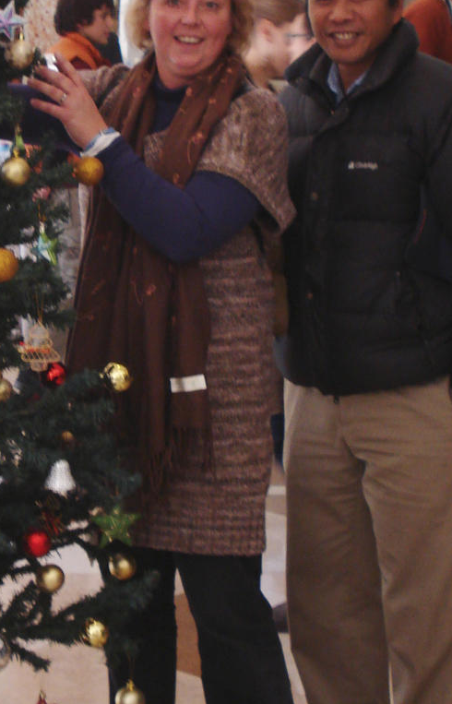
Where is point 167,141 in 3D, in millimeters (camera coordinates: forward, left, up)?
(2022, 97, 351)

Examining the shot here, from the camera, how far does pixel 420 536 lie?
2227mm

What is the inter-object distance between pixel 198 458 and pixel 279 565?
5.60 ft

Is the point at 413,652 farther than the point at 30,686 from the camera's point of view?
No

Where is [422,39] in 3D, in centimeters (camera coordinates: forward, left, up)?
(467, -75, 119)

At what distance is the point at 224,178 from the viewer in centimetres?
199

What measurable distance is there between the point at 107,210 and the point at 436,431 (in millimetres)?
695

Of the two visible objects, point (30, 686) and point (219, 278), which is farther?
point (30, 686)

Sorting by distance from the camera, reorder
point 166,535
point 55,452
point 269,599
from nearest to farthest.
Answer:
point 55,452 → point 166,535 → point 269,599

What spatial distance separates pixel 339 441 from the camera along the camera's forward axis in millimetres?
2302

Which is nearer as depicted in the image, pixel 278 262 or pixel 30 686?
pixel 278 262

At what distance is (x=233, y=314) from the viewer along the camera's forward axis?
2.09m

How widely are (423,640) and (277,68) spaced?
7.08ft

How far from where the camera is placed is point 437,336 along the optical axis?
2163 millimetres

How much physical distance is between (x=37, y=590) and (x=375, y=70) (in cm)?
104

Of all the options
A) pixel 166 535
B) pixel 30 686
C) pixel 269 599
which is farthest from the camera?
pixel 269 599

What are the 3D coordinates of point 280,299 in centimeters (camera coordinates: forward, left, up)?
(228, -10, 10)

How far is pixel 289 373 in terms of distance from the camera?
236cm

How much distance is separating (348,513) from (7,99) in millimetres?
1062

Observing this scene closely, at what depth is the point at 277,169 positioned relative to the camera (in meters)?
2.08

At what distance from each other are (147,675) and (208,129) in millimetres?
1013

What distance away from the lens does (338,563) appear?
239cm

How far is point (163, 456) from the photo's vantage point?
2.05 meters
